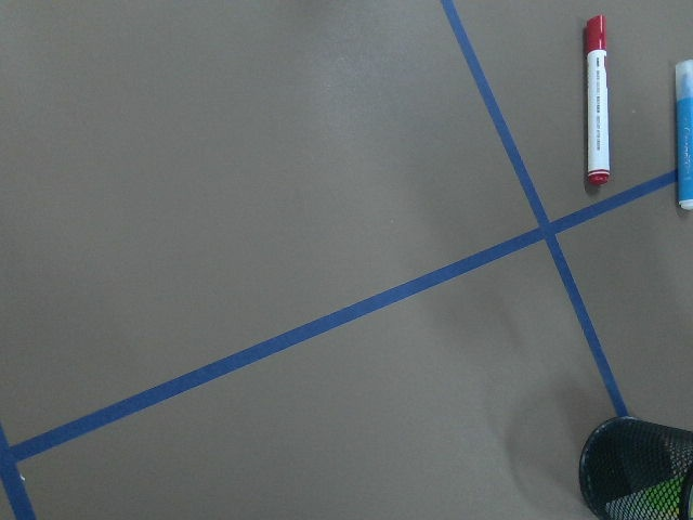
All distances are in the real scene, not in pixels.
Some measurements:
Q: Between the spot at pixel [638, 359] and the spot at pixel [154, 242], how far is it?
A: 37.8 cm
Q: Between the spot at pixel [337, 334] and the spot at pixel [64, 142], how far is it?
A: 21.9 cm
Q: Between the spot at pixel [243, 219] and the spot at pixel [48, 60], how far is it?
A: 16.4 cm
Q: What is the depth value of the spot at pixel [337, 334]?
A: 35.0 cm
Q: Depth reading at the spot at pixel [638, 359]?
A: 40.2 cm
